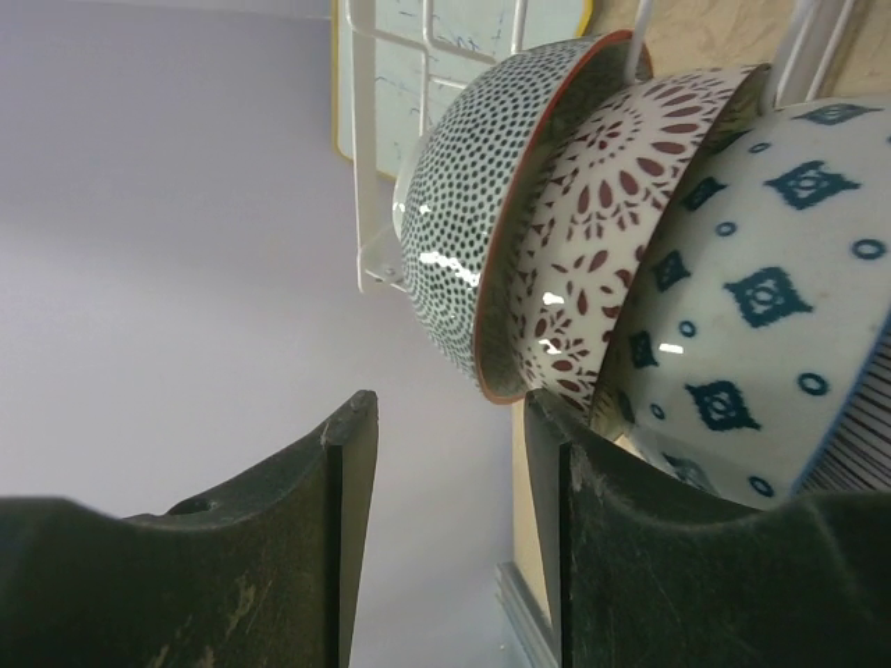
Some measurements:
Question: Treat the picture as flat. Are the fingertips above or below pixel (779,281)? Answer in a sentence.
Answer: In the picture, the fingertips are below pixel (779,281).

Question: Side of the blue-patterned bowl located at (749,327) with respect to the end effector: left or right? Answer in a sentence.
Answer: In this image, the blue-patterned bowl located at (749,327) sits on the gripper's right.

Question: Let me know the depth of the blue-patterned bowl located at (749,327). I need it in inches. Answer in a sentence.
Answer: The image puts the blue-patterned bowl located at (749,327) at a depth of 4.0 in.

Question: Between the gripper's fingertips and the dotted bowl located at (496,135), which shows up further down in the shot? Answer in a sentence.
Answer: In the shot, the gripper's fingertips appear further down.

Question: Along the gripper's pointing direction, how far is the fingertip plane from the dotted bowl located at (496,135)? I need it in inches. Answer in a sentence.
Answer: The dotted bowl located at (496,135) lies ahead of the gripper tips, along the gripper axis, by 1.5 in.

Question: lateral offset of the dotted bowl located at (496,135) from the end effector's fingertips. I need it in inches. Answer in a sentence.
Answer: The off-center distance of the dotted bowl located at (496,135) from the gripper centerline is 0.4 in right.

